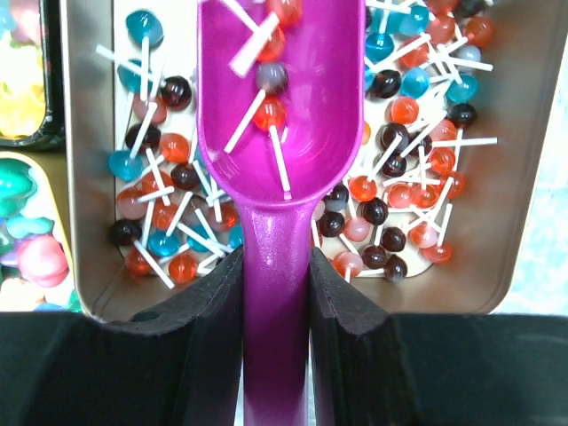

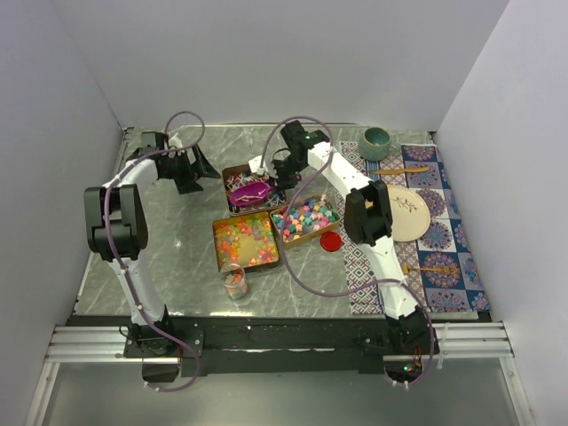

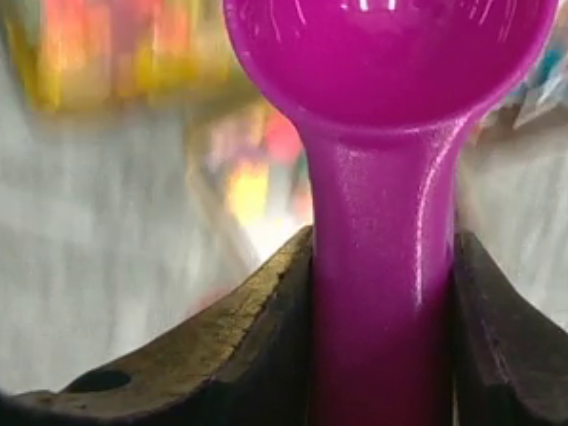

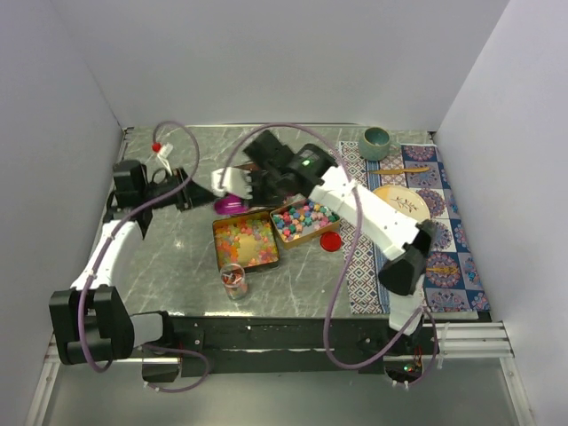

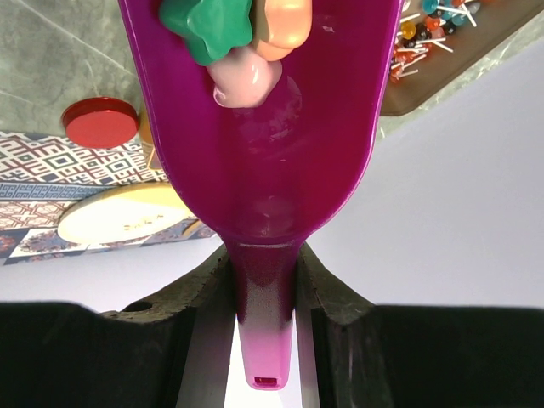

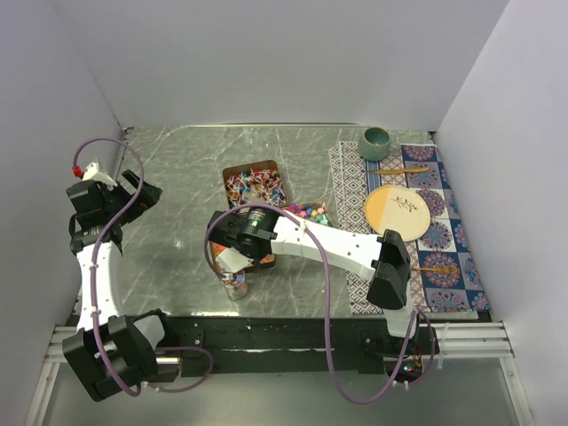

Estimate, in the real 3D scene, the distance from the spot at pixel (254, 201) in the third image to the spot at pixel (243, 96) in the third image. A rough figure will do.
0.06 m
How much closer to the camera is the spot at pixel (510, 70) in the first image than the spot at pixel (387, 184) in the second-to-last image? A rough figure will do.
0.52 m
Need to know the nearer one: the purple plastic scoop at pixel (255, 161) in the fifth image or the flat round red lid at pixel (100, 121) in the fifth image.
The purple plastic scoop
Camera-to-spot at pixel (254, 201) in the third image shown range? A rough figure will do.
0.40 m
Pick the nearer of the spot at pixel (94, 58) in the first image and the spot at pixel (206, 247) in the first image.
The spot at pixel (94, 58) in the first image
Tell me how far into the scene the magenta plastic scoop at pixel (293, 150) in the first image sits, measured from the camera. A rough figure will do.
0.14 m
